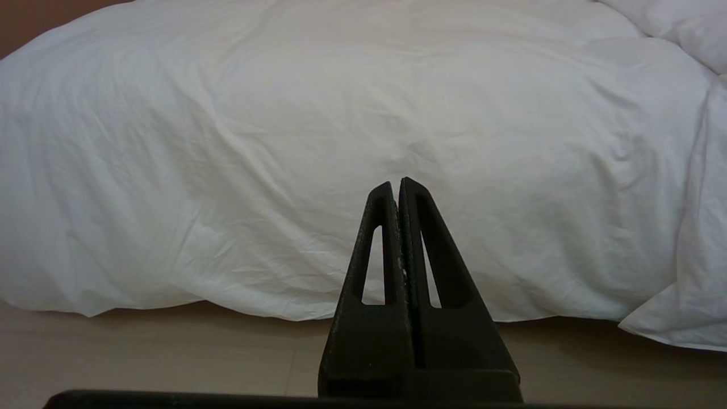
Can you tell how far pixel 653,379 is from the camera?
30.2 inches
Which sits further from the lens, pixel 82,293 or pixel 23,134?
Pixel 82,293
Checking: how far is pixel 23,134 from pixel 82,293?
11.7 inches
For pixel 543,354 and pixel 232,95, whose distance to the camera is larger?
Pixel 543,354
distance camera pixel 290,258
23.8 inches
Depth to pixel 84,372, please.
30.9 inches
